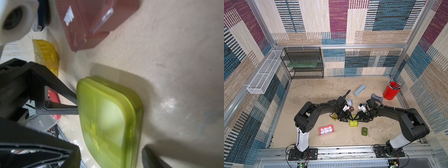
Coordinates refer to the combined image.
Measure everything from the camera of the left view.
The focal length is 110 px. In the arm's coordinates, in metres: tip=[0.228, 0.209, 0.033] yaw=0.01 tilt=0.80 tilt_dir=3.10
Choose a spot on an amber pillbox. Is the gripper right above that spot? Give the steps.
Amber pillbox: at (45, 52)
Going straight down, the gripper lands at: (112, 154)
Gap right in the picture ≈ -0.145 m
Gap up in the picture ≈ 0.068 m
Picture right, in the arm's axes = (cos(yaw), sin(yaw)) = (cos(0.01), sin(0.01)) = (1.000, 0.010)
Picture up, in the arm's axes = (-sin(yaw), cos(yaw)) = (-0.010, 1.000)
Move = gap right × picture right + gap up × picture up = -0.145 × (1.000, 0.010) + 0.068 × (-0.010, 1.000) = (-0.146, 0.067) m
Goal = tip + move = (0.228, 0.209) + (-0.146, 0.067) = (0.082, 0.276) m
Distance to move = √((-0.146)² + 0.067²) = 0.161 m
Lined up (within 0.02 m)? 0.161 ≥ 0.02, so no
